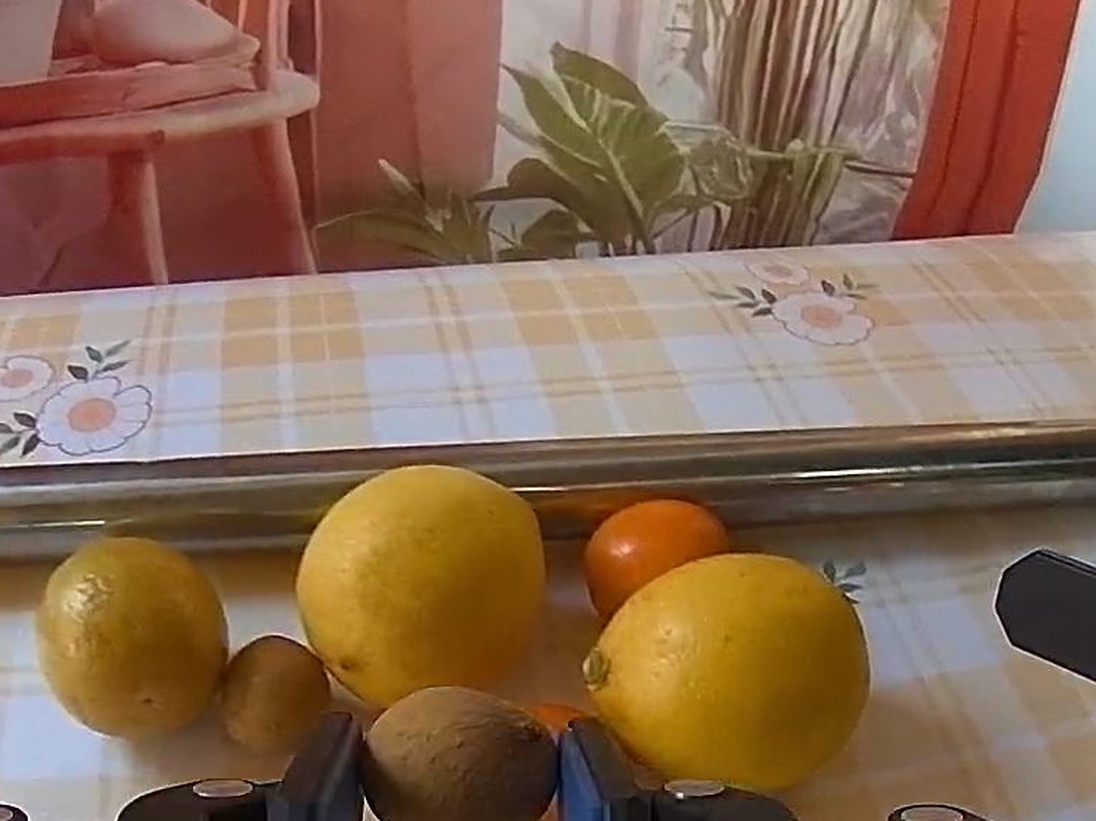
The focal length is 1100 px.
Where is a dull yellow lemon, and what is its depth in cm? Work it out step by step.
Pixel: (419, 584)
Endpoints: (297, 605), (543, 558)
Size in pixels = √((543 − 297)² + (605 − 558)²) = 250 px
True size ≈ 5.7 cm
Depth = focal length × true size ÷ size in pixels = 1100 × 5.7 ÷ 250 = 25.1 cm
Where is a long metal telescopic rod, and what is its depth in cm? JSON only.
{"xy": [761, 477], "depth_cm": 29.5}
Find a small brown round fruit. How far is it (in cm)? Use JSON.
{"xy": [460, 769], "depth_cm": 13.4}
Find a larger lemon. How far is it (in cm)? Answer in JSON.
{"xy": [736, 663], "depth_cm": 22.0}
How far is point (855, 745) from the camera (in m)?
0.259
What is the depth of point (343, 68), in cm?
63.6
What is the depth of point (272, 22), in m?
0.611
